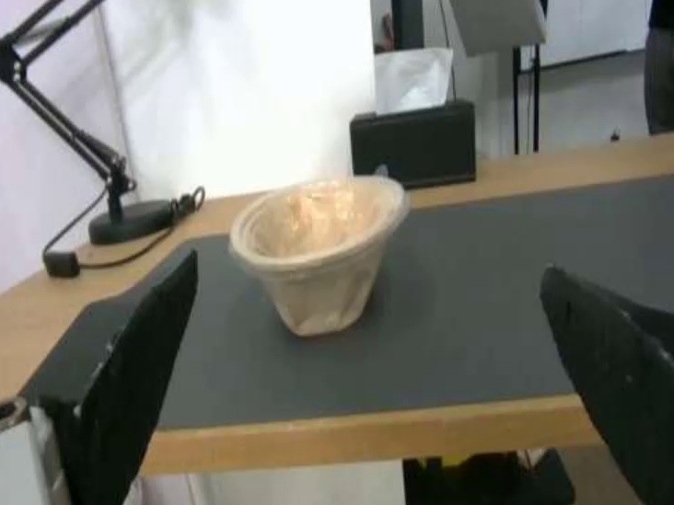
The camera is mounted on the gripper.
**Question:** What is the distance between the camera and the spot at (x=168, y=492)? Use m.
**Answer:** 1.100

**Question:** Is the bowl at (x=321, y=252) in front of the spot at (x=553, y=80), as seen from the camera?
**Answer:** yes

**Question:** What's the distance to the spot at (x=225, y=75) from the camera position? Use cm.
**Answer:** 88.9

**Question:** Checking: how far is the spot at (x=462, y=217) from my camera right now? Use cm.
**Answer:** 56.3

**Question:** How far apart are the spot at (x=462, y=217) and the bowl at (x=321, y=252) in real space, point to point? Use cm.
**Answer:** 31.1

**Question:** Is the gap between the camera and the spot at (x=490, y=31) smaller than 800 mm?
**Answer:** no

